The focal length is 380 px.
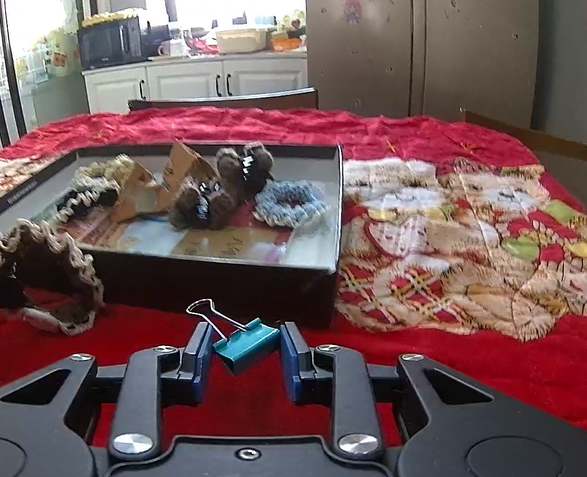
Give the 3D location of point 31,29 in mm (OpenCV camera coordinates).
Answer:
(-1442, -1205, 1557)

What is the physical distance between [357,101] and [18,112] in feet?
5.537

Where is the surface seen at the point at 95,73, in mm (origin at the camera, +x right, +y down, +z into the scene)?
(-1123, -968, 1863)

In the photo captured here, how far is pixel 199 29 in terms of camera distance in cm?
196.6

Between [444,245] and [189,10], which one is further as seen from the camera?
[189,10]

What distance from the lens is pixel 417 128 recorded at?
57.2 centimetres

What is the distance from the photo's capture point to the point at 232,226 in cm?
30.8

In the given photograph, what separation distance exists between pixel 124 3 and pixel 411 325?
260.5cm

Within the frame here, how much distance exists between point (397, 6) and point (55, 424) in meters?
1.476

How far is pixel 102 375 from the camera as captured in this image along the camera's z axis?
3.09 inches

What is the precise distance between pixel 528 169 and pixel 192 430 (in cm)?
46.5

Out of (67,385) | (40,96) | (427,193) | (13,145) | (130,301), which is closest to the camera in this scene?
(67,385)

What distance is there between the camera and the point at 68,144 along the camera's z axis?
0.557m

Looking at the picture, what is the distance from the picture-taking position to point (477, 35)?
115.5 centimetres

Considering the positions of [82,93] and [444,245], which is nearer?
[444,245]

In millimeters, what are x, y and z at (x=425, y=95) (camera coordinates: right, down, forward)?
(507, -531, 1313)

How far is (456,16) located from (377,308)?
4.455 feet

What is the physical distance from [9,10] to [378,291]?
87.92 inches

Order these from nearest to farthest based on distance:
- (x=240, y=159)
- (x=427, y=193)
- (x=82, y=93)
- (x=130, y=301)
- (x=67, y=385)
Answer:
(x=67, y=385) → (x=130, y=301) → (x=240, y=159) → (x=427, y=193) → (x=82, y=93)

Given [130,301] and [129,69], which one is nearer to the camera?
[130,301]

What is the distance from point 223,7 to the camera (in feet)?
6.563

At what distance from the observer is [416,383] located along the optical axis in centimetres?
7.8

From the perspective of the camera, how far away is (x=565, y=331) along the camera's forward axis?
8.00 inches
